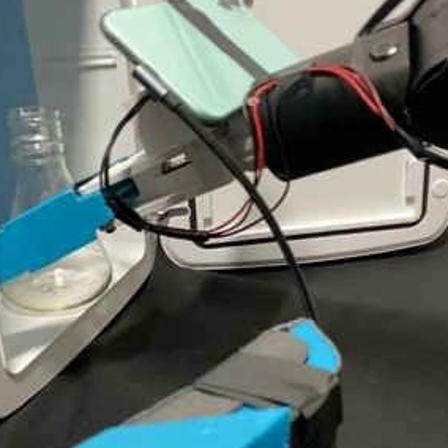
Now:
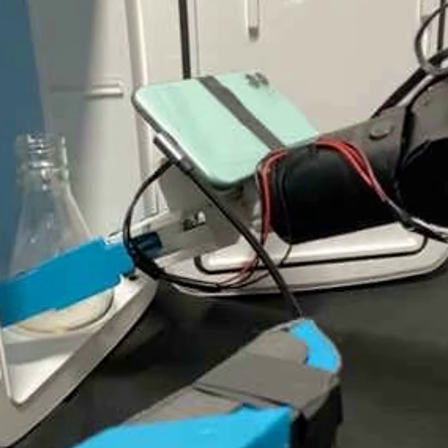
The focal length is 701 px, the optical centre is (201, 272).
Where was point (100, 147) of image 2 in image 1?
[94, 119]
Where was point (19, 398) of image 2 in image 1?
[15, 369]
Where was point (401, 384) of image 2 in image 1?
[400, 352]
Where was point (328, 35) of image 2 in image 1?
[324, 1]
